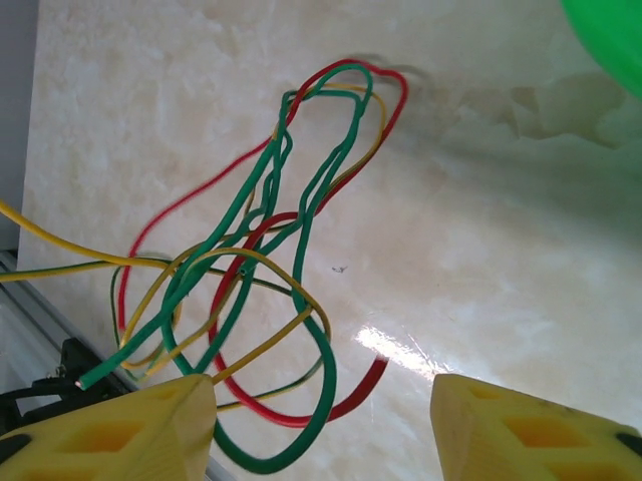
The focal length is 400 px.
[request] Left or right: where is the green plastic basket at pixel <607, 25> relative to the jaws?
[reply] Going by the photo, right.
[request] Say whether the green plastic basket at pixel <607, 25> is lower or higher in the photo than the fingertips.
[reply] In the photo, the green plastic basket at pixel <607, 25> appears higher than the fingertips.
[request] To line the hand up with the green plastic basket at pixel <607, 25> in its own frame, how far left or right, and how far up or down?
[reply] It's 52 mm right and 77 mm up in the gripper's frame.
